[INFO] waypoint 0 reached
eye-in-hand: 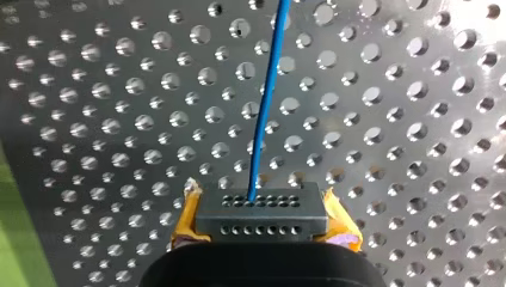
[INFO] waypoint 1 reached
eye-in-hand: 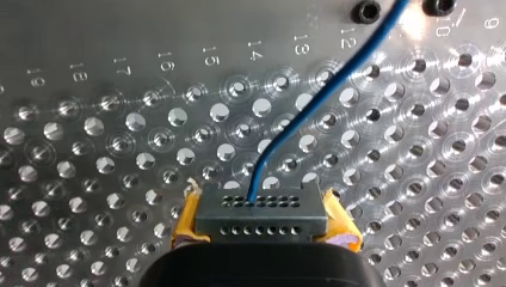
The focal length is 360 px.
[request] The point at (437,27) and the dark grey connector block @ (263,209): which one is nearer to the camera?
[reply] the dark grey connector block @ (263,209)
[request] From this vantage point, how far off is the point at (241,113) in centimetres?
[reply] 16.8 cm
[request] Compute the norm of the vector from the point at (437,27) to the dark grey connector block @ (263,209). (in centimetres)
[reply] 11.1 cm
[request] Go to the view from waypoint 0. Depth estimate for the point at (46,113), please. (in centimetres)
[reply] 20.5 cm
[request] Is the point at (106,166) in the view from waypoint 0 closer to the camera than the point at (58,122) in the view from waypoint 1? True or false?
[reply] false
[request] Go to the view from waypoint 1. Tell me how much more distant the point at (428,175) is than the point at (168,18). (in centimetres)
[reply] 2.4 cm
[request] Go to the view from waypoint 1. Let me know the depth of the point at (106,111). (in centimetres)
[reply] 16.8 cm
